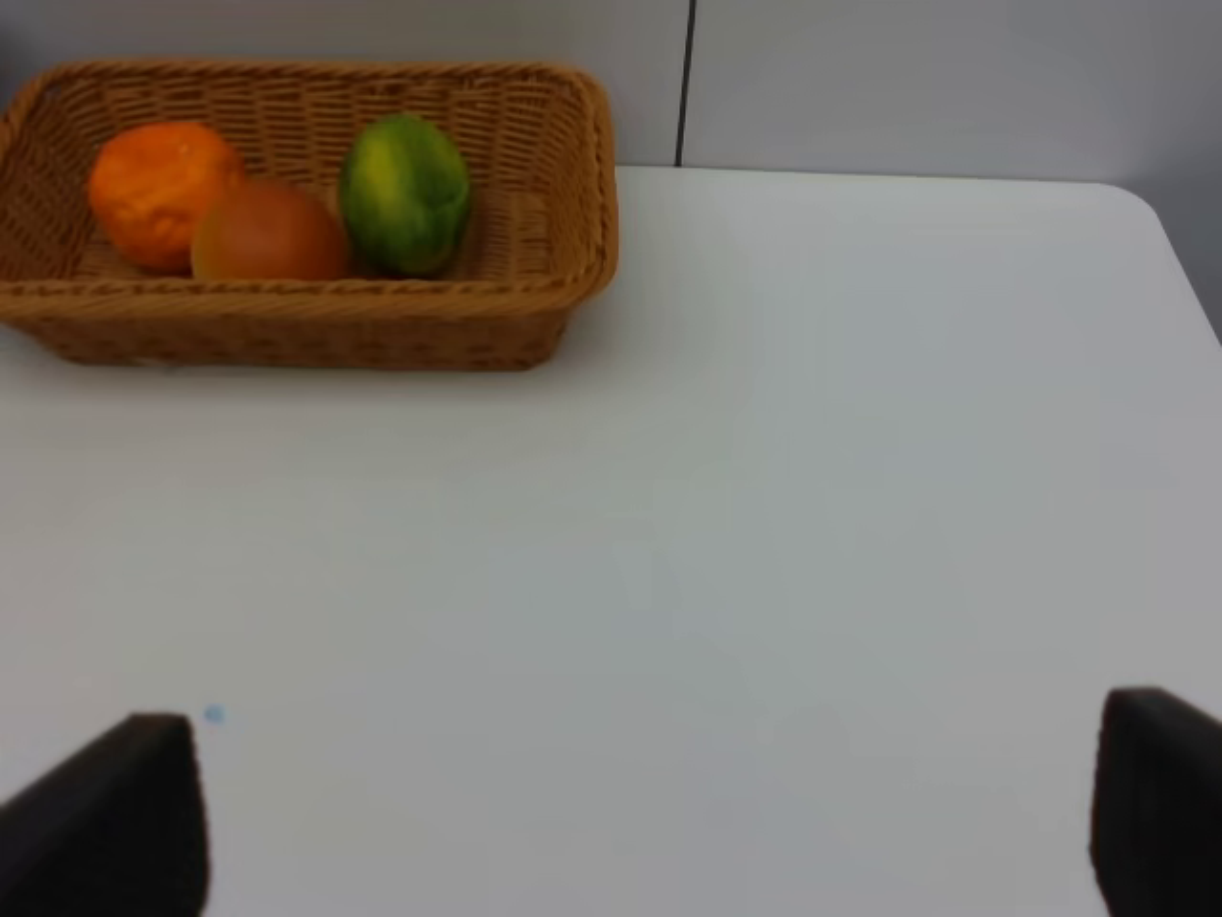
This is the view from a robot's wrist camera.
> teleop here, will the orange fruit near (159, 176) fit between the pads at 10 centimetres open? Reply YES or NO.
YES.
